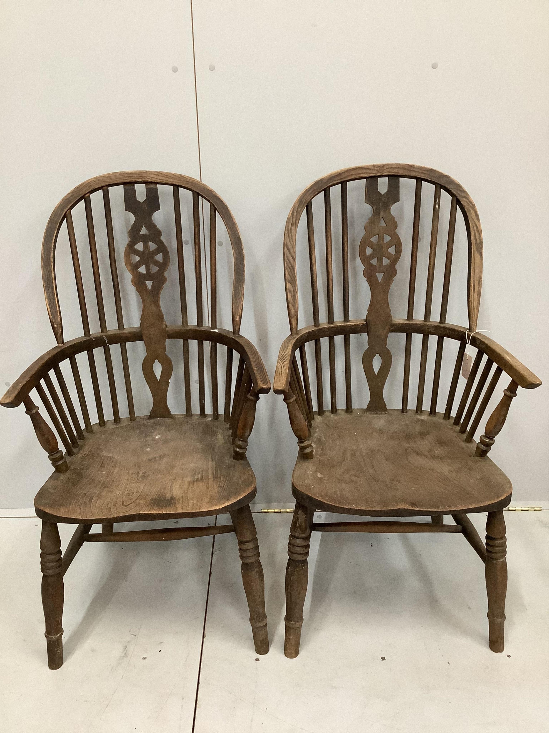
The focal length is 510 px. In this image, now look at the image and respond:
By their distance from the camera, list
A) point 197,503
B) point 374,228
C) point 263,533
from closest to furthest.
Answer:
point 197,503
point 374,228
point 263,533

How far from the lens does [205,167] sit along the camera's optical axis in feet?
5.08

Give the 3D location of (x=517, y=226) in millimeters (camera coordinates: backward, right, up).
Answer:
(-1594, 759, 438)

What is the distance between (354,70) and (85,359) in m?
1.24

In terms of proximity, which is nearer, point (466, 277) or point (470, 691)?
point (470, 691)

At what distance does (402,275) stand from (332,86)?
597mm

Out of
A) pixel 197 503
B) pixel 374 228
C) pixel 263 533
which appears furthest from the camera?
pixel 263 533

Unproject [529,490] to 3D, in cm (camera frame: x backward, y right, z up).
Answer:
(-185, 93, -45)

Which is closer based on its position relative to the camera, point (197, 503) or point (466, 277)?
point (197, 503)

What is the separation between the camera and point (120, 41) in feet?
4.79

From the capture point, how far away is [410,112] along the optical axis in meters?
1.51

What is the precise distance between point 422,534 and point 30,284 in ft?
5.12

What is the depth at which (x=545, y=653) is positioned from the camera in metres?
1.31

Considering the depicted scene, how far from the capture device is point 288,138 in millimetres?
1523

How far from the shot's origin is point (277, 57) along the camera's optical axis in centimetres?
147

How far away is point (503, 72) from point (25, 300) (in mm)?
1619

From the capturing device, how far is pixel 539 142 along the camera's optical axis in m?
1.53

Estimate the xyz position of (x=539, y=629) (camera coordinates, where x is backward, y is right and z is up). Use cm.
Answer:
(-138, 72, -71)

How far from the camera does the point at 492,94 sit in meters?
1.49

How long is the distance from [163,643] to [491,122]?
1.74 metres

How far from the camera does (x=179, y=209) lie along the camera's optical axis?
1467 millimetres

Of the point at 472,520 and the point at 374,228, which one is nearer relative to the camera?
the point at 374,228

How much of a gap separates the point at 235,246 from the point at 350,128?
498 mm
